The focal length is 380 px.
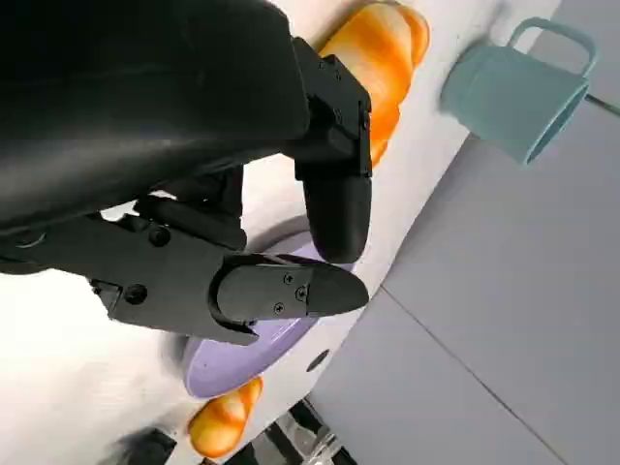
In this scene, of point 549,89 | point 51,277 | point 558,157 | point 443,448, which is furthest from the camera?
point 443,448

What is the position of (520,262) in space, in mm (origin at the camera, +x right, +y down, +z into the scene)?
(257, 35, 474)

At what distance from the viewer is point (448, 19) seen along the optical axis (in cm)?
28.1

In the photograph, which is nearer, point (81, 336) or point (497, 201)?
point (81, 336)

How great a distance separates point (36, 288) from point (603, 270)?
0.508m

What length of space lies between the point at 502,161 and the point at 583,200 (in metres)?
0.098

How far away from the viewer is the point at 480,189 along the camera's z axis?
490 mm

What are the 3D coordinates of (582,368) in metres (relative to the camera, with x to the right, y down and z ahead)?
(0.318, 0.161, 0.448)

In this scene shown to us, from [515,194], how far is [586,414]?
0.924ft

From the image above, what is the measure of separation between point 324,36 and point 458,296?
17.20 inches

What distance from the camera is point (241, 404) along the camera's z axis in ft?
1.404

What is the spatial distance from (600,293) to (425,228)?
0.721ft

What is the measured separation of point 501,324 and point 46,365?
1.644ft

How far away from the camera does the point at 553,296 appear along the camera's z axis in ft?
1.494

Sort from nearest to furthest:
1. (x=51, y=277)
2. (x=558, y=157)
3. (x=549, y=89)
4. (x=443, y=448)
(x=51, y=277) < (x=549, y=89) < (x=558, y=157) < (x=443, y=448)

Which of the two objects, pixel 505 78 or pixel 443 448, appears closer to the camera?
pixel 505 78

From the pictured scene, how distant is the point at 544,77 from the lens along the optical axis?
0.935ft

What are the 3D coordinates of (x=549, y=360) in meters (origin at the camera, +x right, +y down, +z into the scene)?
(0.293, 0.159, 0.472)

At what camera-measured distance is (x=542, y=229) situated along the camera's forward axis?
45.1 centimetres

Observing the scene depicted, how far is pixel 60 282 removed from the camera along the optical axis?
0.184 metres

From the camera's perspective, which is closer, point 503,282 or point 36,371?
point 36,371

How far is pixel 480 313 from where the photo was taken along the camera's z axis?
0.522 m

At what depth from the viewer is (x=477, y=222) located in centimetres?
50.2
